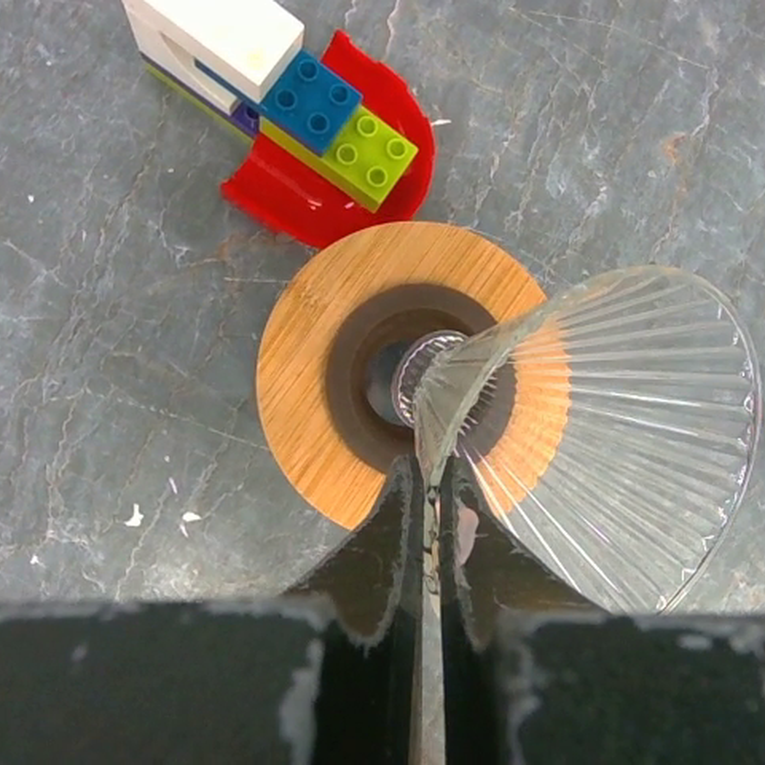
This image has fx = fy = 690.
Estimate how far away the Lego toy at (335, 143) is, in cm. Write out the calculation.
True size ≈ 3.5 cm
Opposite edges: (315, 172), (362, 107)
Size in pixels = √((362 − 315)² + (172 − 107)²) = 80 px
Distance = focal length × true size / size in pixels = 690 × 3.5 / 80 = 30.2 cm
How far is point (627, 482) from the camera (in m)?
0.196
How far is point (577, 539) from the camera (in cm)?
19.3
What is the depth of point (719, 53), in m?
0.411
